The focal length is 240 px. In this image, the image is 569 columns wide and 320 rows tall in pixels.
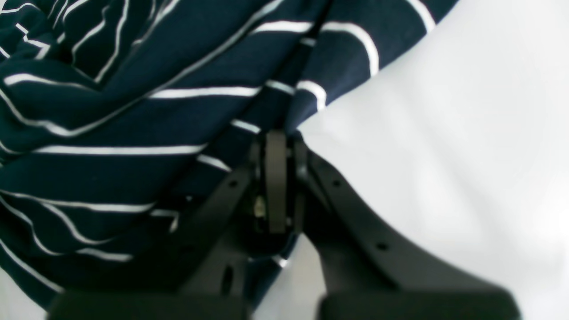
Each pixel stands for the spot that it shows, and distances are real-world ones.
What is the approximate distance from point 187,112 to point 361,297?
0.096 m

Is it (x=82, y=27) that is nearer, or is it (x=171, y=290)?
(x=171, y=290)

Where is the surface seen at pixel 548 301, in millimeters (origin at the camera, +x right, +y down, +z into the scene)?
(97, 52, 87)

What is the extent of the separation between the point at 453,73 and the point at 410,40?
0.076 ft

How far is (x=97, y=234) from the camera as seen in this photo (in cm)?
11.2

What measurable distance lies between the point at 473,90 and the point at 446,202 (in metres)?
0.049

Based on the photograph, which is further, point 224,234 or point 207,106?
point 207,106

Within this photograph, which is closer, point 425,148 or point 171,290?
point 171,290

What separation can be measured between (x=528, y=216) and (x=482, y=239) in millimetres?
18

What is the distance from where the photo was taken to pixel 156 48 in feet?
0.328

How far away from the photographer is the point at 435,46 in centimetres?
10.8

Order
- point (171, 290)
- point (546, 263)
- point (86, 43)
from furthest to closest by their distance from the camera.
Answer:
point (86, 43) → point (546, 263) → point (171, 290)

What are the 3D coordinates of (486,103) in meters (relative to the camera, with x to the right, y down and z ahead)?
(0.083, -0.023, 0.100)

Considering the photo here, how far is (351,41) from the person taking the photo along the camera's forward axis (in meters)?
0.101

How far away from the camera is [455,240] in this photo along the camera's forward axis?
0.323ft

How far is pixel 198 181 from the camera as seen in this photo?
0.113m

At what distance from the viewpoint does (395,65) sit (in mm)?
112

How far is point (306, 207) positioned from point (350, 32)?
7.3 centimetres

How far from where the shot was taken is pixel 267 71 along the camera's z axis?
10.9cm

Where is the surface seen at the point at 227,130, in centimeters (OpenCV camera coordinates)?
(-2.6, -1.4, 11.0)

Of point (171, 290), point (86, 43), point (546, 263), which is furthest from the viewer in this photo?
point (86, 43)

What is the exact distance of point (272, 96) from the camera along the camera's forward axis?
11.1 centimetres

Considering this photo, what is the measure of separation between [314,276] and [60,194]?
122 millimetres
